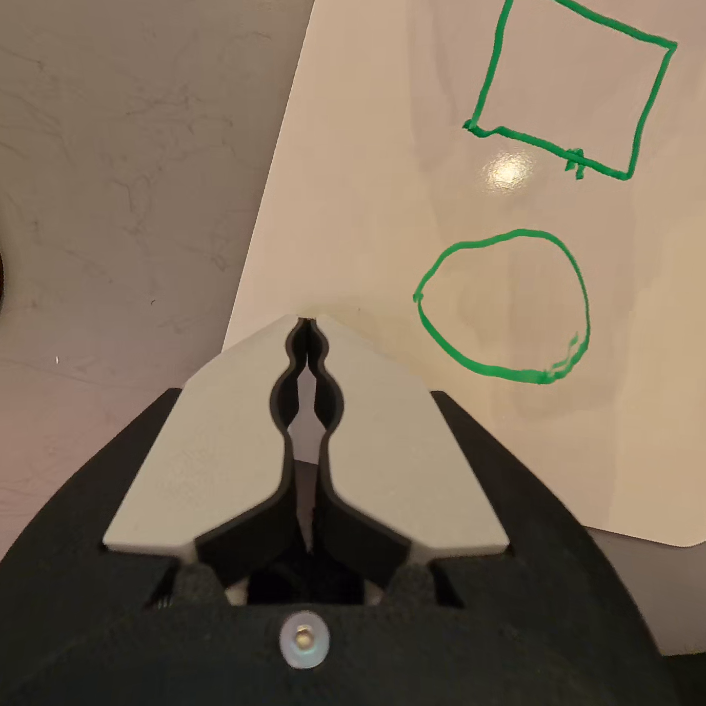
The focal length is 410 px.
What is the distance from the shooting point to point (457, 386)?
0.163m

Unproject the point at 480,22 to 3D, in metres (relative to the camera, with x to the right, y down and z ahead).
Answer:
(0.041, -0.112, 0.146)

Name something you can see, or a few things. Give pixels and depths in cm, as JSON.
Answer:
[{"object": "green square", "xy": [569, 77], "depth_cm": 15.7}, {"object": "grey table", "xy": [111, 77], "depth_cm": 12.1}, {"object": "green circle", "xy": [502, 306], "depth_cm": 16.3}, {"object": "white whiteboard", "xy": [372, 130], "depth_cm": 14.3}]

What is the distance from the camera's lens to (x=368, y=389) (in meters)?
0.096

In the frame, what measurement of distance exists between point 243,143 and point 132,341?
0.076 meters

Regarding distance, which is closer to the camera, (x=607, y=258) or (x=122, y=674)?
(x=122, y=674)

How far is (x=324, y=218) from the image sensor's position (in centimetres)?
14.3

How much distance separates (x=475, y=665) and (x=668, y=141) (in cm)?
19.5

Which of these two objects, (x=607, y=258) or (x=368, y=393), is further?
(x=607, y=258)

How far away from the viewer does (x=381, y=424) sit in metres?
0.087

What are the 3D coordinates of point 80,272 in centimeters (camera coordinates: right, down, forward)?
(-9.0, -2.7, 12.6)

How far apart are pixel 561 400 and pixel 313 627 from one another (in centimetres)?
15.1

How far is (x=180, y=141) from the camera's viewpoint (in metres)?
0.128

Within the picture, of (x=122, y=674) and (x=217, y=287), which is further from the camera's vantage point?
(x=217, y=287)

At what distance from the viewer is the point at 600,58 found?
0.158 m

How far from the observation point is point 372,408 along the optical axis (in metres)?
0.091

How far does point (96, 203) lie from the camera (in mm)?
124

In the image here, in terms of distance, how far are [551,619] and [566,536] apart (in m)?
0.015
